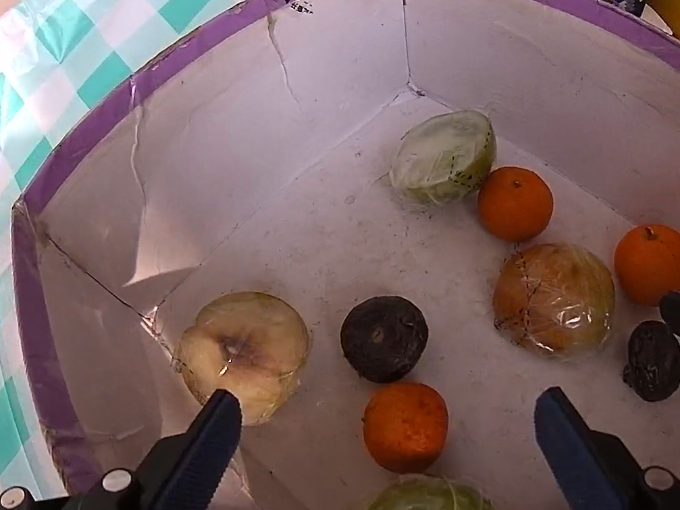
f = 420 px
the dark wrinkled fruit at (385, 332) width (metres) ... 0.038
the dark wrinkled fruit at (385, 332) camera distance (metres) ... 0.178
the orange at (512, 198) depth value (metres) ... 0.197
